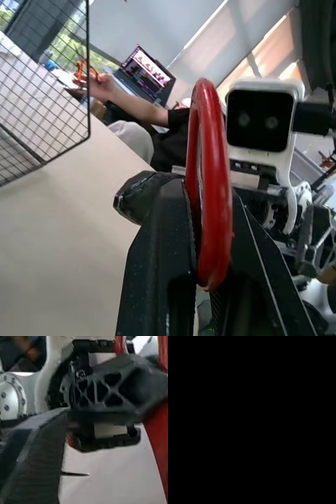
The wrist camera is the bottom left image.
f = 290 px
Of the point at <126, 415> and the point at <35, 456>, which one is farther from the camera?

The point at <126, 415>.

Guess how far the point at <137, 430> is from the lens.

0.173 metres.

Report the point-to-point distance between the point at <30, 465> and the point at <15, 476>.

0.006 metres.

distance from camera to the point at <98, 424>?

0.158 metres.

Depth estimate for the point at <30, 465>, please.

0.073 metres.

